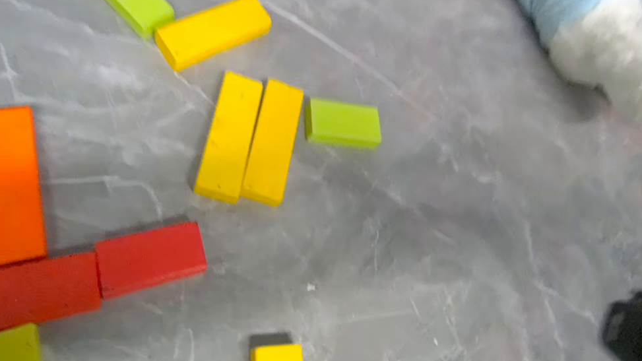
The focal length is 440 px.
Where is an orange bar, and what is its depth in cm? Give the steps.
Location: (10, 186)
Opposite edges: (2, 108), (16, 263)
Apparent span = sqrt((16 - 2)**2 + (263 - 108)**2) = 156 px
True span ~ 8.9 cm
Distance = focal length * true span / apparent span = 440 * 8.9 / 156 = 25.1 cm
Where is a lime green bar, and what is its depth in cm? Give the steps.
Location: (343, 123)
Opposite edges: (306, 119), (381, 129)
Apparent span = sqrt((381 - 306)**2 + (129 - 119)**2) = 76 px
True span ~ 6.4 cm
Distance = focal length * true span / apparent span = 440 * 6.4 / 76 = 37.1 cm
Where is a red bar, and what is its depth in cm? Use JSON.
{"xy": [33, 292], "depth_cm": 23.7}
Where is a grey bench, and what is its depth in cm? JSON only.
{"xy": [383, 315], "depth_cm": 31.4}
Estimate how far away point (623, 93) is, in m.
0.428
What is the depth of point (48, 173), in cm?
27.6
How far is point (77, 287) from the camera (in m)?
0.244
